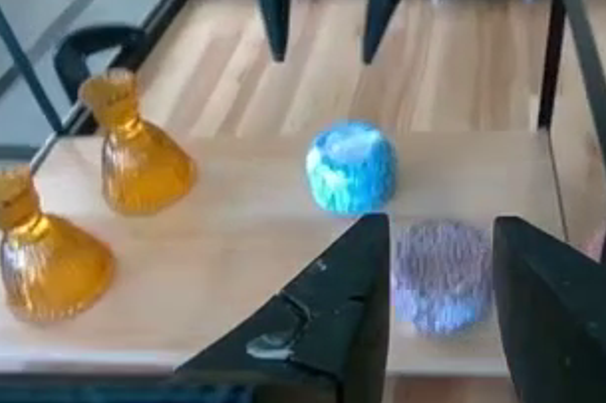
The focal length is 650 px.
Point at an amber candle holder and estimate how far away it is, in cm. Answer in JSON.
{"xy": [54, 261], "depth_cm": 39.2}
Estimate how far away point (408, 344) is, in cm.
36.4
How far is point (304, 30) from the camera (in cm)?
71.6
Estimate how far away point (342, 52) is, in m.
0.68
